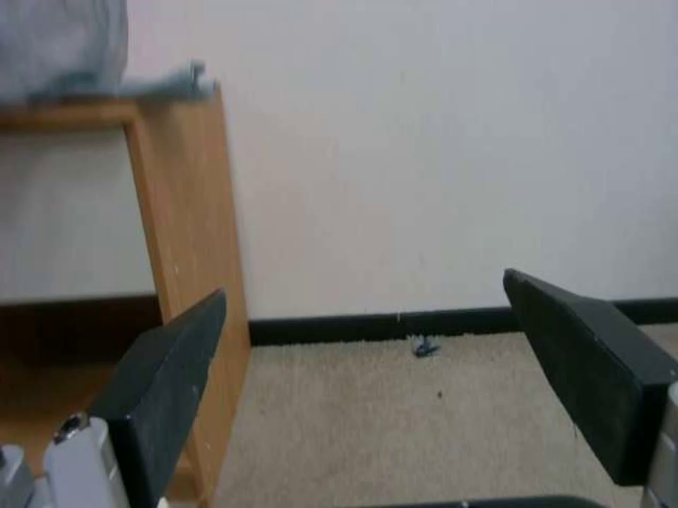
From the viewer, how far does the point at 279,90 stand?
0.667 metres

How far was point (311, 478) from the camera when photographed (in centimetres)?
57.1

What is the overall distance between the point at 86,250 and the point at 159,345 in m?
0.392

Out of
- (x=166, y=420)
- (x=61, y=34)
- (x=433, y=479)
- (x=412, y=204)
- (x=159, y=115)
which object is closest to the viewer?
(x=166, y=420)

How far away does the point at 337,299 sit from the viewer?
2.705ft

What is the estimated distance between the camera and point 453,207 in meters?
0.759

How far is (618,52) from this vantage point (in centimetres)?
66.8

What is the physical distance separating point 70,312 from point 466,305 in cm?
90.8

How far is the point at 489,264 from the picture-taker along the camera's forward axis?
2.653 ft

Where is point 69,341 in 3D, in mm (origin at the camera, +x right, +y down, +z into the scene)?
(-568, 140, 718)

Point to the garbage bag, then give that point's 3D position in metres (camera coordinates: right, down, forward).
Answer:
(66, 53), at (-0.265, -0.145, 0.333)

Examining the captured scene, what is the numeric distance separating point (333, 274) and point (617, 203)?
0.653m

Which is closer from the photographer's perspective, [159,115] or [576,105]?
[159,115]

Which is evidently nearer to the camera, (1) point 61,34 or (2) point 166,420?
(2) point 166,420

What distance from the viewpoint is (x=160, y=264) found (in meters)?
0.407

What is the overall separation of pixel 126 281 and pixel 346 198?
0.443 m

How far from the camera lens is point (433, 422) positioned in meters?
0.653

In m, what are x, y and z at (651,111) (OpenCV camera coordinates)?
(0.644, -0.218, 0.708)
